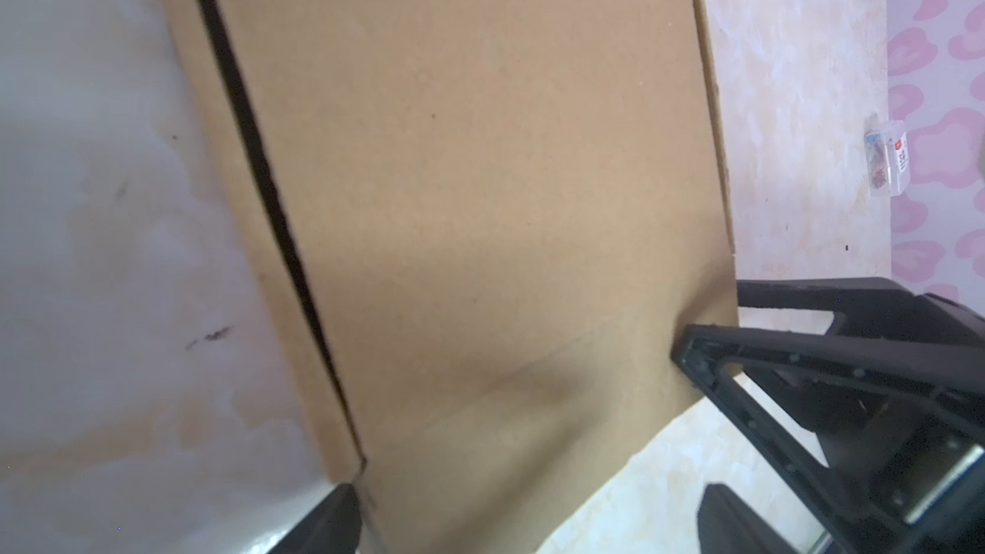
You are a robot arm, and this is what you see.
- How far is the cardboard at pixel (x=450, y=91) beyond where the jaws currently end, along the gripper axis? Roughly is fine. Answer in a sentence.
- The forward offset of the cardboard at pixel (x=450, y=91) from the gripper's fingertips along the approach axis is 4 centimeters.
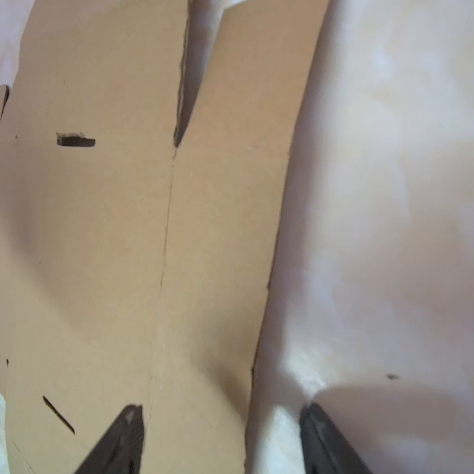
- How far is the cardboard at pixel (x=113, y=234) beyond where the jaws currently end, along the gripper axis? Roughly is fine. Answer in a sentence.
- The forward offset of the cardboard at pixel (x=113, y=234) from the gripper's fingertips along the approach axis is 8 centimeters.
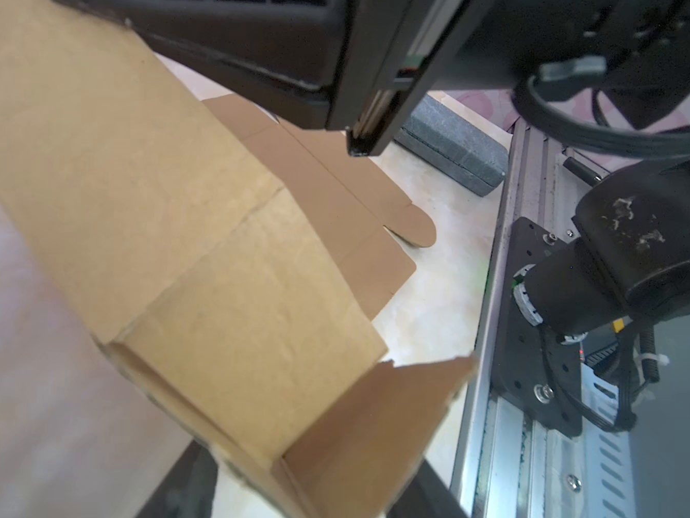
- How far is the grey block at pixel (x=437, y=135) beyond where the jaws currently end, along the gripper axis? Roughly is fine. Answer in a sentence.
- The forward offset of the grey block at pixel (x=437, y=135) from the gripper's fingertips along the approach axis is 32 centimeters.
